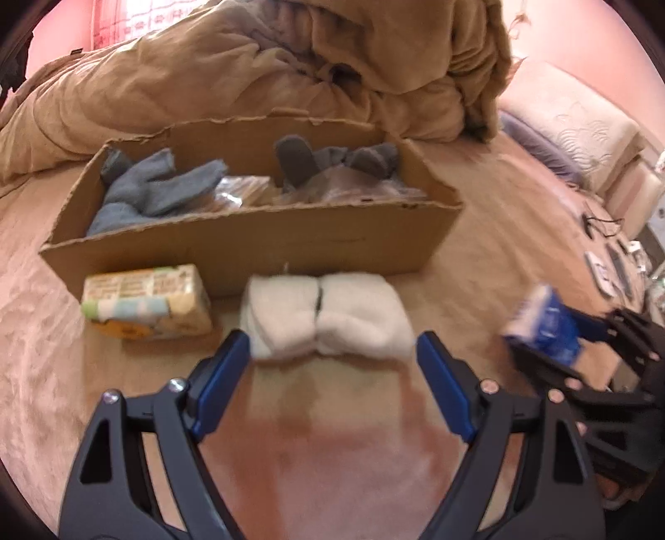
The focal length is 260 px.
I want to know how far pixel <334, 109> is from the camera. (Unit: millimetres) Around 309 mm
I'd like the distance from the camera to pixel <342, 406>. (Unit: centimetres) Around 12 cm
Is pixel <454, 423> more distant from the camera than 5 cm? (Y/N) Y
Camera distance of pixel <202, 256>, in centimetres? Around 11 cm
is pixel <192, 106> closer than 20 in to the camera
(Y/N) Y
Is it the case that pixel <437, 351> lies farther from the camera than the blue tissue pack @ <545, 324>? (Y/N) N
